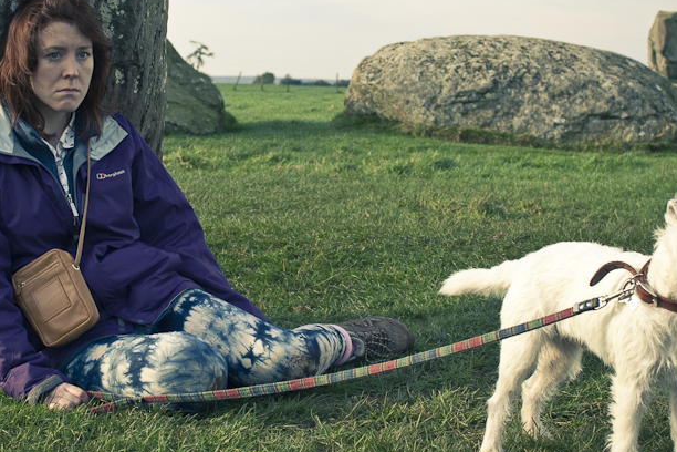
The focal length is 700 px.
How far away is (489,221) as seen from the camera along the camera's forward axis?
7.81 meters

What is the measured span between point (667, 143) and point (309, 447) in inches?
494

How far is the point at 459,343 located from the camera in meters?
3.09

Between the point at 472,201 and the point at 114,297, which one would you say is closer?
the point at 114,297

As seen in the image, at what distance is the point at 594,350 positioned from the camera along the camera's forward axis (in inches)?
126

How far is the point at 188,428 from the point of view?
336 cm

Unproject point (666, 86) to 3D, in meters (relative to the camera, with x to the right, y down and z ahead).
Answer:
(6.96, -2.97, 15.22)

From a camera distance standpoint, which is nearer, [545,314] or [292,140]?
[545,314]

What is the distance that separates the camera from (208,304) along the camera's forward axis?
388cm

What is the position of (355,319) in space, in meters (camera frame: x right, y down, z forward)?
(0.11, 0.63, 4.87)

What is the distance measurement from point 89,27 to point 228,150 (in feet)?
29.1

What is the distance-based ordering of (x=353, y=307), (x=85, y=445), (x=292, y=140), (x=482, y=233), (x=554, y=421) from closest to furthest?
1. (x=85, y=445)
2. (x=554, y=421)
3. (x=353, y=307)
4. (x=482, y=233)
5. (x=292, y=140)

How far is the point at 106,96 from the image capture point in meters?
4.47

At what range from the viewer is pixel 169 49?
15868 millimetres

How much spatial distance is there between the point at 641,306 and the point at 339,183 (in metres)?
7.22

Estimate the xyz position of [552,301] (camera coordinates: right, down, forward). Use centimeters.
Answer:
(97, 34, 327)

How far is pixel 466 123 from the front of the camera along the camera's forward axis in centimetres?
1436

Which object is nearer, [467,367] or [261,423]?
[261,423]

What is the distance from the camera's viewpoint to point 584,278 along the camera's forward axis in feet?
10.5

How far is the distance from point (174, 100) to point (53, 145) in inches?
452

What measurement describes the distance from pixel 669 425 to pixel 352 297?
253 centimetres

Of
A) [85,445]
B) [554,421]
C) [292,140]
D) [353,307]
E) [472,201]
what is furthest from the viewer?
[292,140]

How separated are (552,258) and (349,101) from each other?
43.6ft
